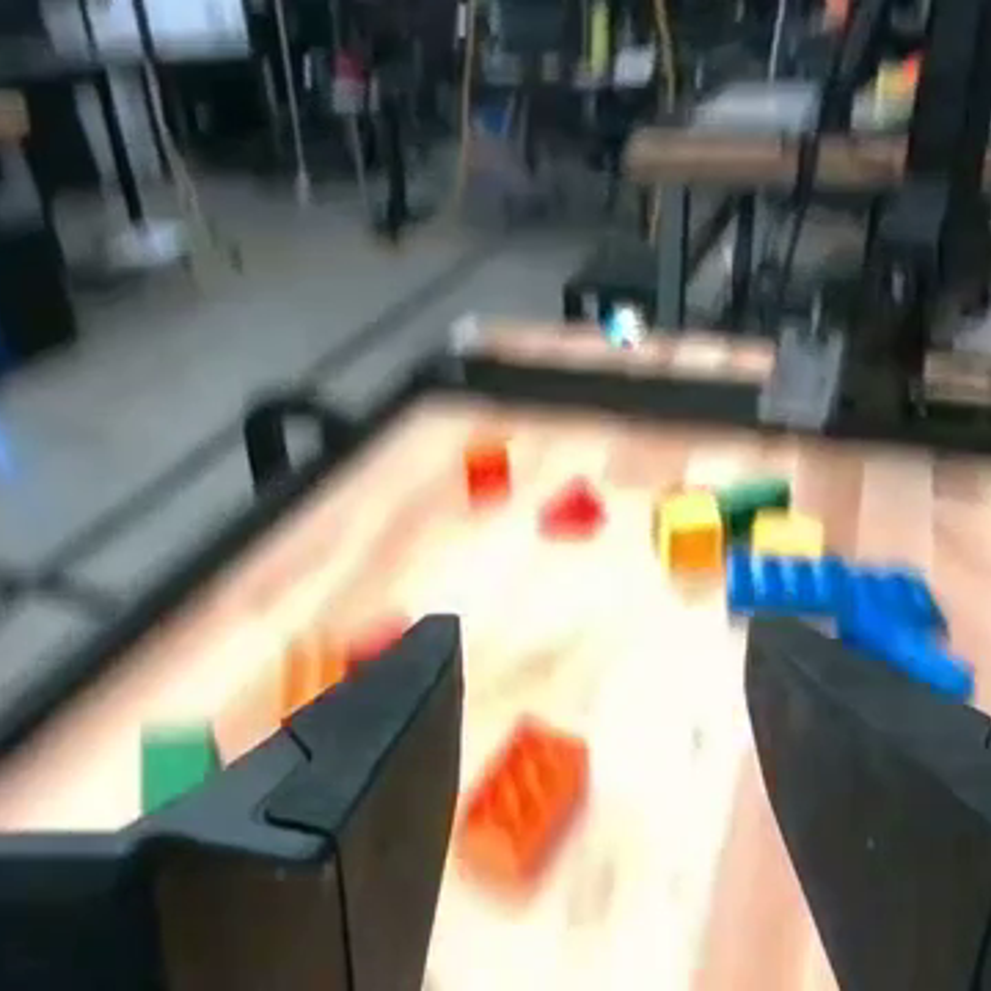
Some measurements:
(1) To reach the yellow block at <783, 532> starting at the orange block at <527, 796>, which would be the wrong way to move in the image, right or left?
Solution: left
(2) If a lamp at the camera lit two equally pale objects, which would get more light, the orange block at <527, 796> or the yellow block at <783, 532>?
Solution: the orange block
(3) If this photo were flipped left-to-right, would the yellow block at <783, 532> be to the left or right of the orange block at <527, 796>?
Solution: left
